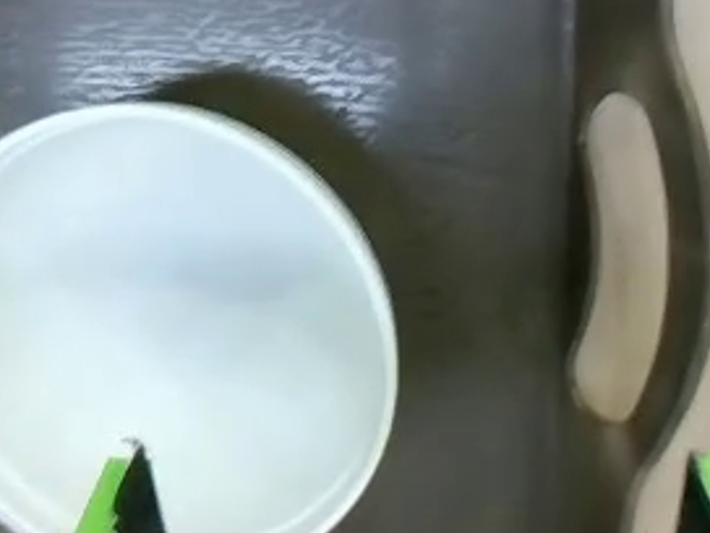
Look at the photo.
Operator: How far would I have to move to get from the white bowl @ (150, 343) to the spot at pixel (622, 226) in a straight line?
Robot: 12.8 cm
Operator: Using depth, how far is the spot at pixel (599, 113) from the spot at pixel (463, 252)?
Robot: 5.0 cm
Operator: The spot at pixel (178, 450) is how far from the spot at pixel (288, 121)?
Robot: 9.4 cm
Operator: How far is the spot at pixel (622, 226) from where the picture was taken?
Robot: 22.9 cm
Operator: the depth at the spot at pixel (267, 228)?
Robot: 24.2 cm
